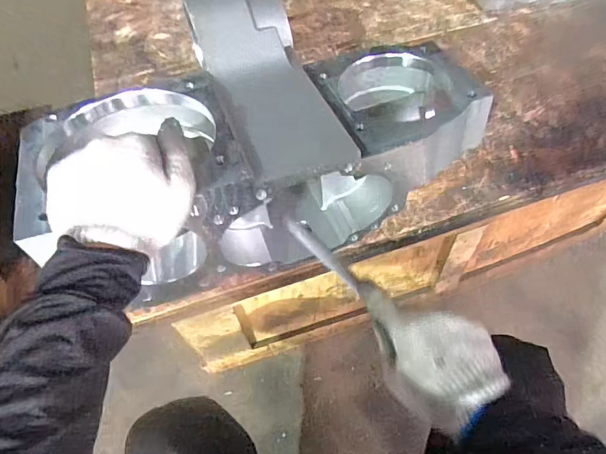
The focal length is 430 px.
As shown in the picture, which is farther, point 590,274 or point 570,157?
point 590,274

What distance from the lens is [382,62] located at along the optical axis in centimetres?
47.2

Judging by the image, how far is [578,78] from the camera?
0.651 metres

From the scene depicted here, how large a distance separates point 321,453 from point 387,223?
1.734 feet

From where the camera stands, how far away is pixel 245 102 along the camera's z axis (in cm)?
47.1

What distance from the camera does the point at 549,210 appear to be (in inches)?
32.38

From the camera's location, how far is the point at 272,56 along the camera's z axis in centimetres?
48.3

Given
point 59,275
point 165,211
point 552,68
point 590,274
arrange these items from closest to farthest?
point 59,275
point 165,211
point 552,68
point 590,274

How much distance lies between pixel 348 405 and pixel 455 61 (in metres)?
0.684

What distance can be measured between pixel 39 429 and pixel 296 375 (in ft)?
2.308

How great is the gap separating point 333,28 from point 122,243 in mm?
617

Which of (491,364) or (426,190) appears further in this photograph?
(426,190)

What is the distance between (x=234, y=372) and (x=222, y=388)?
3.9cm

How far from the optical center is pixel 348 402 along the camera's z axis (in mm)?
872

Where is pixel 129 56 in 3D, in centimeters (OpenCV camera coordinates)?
(-28.9, -28.7, 74.1)

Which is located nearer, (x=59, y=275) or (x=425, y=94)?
(x=59, y=275)

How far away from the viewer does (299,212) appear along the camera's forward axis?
1.688 ft

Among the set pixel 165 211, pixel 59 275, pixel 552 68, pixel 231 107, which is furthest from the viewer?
pixel 552 68

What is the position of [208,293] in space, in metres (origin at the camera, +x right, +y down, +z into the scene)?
(-0.109, 0.077, 0.500)

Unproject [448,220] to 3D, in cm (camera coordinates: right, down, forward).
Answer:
(18.8, -0.8, 54.0)

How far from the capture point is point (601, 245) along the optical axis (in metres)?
0.980

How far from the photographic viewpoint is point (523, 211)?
792 millimetres

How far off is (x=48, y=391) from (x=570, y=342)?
3.123ft
